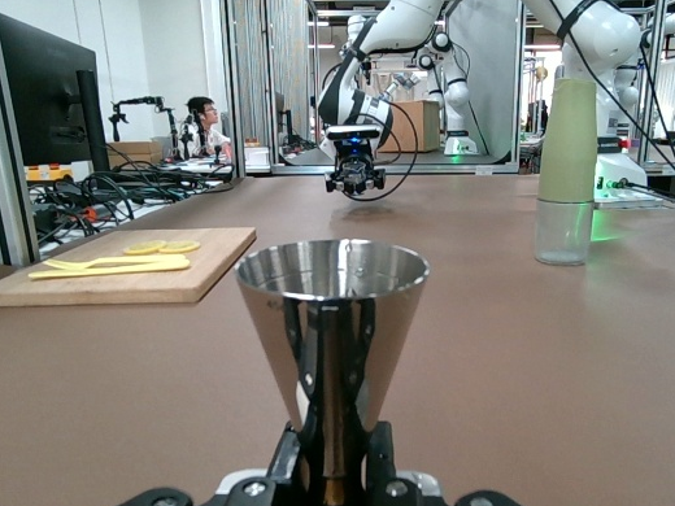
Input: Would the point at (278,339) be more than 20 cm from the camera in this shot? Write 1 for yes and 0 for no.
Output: 0
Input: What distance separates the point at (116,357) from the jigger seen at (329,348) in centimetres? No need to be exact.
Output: 37
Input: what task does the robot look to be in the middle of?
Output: It seems to be handling a metal jigger at a drink-making setup.
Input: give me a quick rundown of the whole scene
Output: A gripper holds a shiny metal jigger over a brown tabletop, with a cutting board carrying yellow utensils and lemon-like slices on the left and a pale green bottle-like item with a clear base on the right. White robot arms stand behind the table, one with a black gripper hanging down. A monitor, a tangle of cables and a person are off to the left.
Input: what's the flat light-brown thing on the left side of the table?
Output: It's a wooden cutting board.
